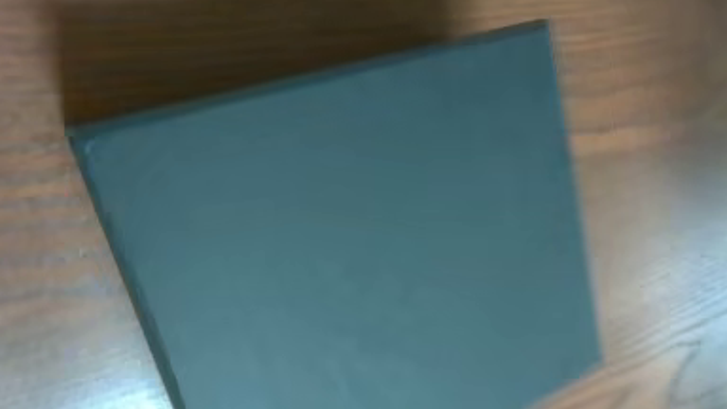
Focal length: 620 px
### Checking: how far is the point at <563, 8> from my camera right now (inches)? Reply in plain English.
From where the picture was taken, the point at <563, 8> is about 15.6 inches away.

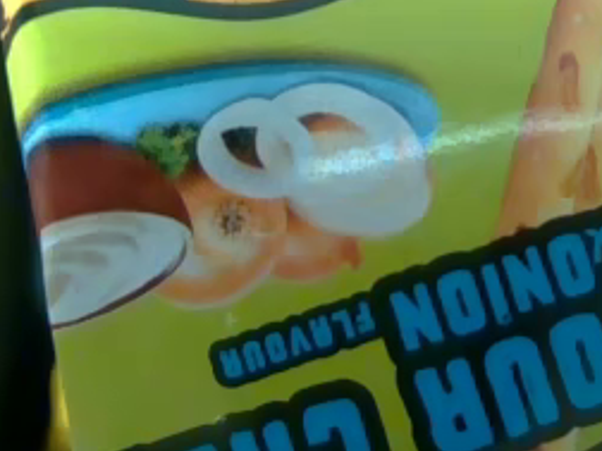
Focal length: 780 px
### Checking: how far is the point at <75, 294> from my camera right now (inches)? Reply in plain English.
From where the picture was taken, the point at <75, 294> is about 2.6 inches away.

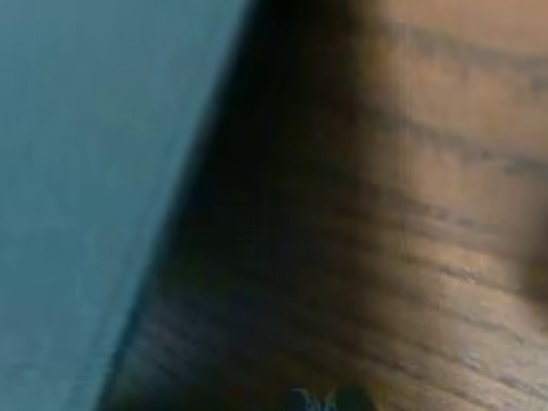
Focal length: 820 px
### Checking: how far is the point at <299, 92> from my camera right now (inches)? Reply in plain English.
From where the picture was taken, the point at <299, 92> is about 5.6 inches away.

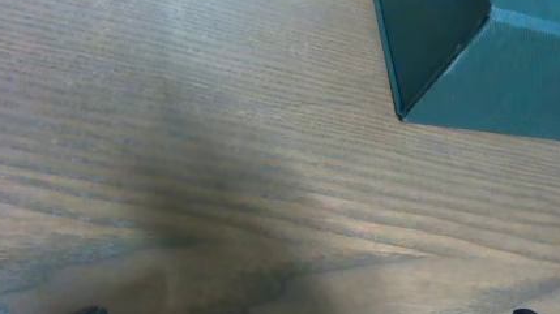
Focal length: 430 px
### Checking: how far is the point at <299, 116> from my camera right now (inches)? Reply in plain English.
From where the picture was taken, the point at <299, 116> is about 8.9 inches away.

